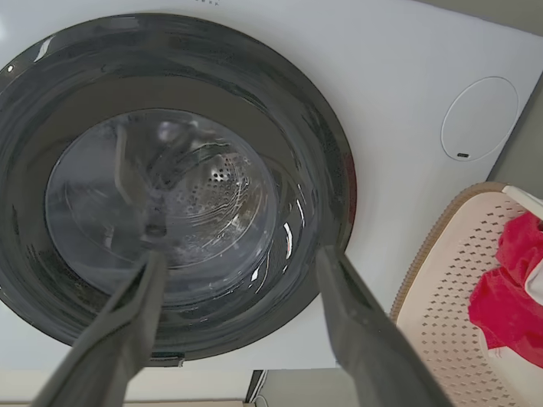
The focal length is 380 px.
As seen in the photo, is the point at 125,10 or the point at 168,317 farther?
the point at 168,317

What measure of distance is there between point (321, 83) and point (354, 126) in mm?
75

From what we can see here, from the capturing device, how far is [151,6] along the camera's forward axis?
0.385 meters

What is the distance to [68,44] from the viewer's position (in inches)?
14.37

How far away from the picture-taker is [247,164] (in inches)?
20.61

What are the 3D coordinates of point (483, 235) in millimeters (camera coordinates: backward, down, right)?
(-505, 41, 270)

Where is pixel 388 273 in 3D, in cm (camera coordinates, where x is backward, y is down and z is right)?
(-64.5, 11.8, 19.4)

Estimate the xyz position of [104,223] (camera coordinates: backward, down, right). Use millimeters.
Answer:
(-528, 29, -243)

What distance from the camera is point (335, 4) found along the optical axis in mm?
434

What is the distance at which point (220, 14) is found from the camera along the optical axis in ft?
1.332

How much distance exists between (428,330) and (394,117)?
0.315m

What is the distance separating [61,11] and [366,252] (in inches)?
20.10

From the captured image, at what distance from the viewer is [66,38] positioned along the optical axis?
14.35 inches

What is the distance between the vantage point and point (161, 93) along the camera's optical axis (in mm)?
420

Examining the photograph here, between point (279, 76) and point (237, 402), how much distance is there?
161.9 cm

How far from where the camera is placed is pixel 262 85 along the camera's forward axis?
1.433 feet

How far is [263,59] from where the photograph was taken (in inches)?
16.70

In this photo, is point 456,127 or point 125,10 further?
point 456,127

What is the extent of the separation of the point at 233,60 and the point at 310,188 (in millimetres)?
188

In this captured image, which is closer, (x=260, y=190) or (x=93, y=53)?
(x=93, y=53)

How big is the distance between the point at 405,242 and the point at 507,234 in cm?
18.1
